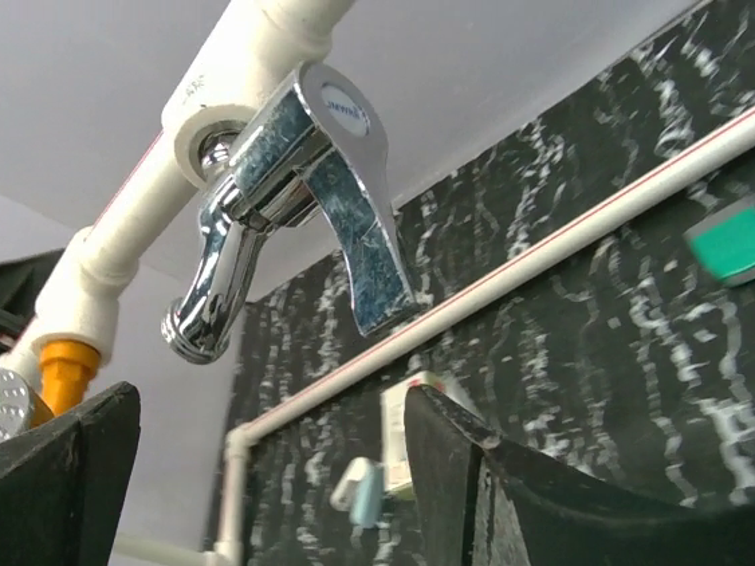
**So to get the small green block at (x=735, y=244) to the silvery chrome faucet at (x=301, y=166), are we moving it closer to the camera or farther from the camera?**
closer

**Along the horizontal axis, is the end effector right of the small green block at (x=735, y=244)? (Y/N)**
N.

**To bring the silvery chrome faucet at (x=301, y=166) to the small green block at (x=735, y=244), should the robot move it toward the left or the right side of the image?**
right

